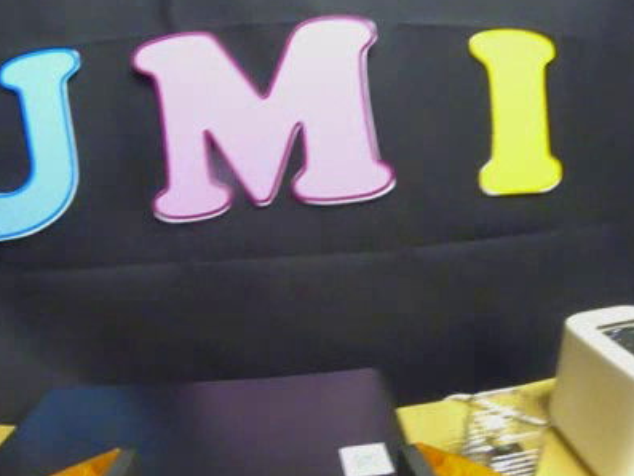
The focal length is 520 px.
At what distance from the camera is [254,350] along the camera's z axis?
2.530 ft

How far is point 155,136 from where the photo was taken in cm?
71.2

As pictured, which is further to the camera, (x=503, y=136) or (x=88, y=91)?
(x=503, y=136)

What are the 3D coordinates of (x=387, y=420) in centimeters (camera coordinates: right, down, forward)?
(5.3, 15.0, 35.5)

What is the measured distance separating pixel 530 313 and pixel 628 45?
2.032 feet

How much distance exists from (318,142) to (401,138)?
127 mm

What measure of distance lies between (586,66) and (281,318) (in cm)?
73.3

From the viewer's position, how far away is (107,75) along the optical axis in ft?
2.244

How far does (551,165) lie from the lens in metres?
0.813

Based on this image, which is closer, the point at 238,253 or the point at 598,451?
the point at 598,451

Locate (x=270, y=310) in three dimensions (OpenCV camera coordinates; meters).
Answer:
(-0.067, 0.123, 0.766)

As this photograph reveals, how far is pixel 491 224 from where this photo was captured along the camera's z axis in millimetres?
804

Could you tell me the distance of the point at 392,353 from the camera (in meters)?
0.803

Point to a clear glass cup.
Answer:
(503,432)

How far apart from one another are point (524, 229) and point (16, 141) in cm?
80.9

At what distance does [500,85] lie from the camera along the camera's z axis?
0.783m

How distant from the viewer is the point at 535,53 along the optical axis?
2.582 feet
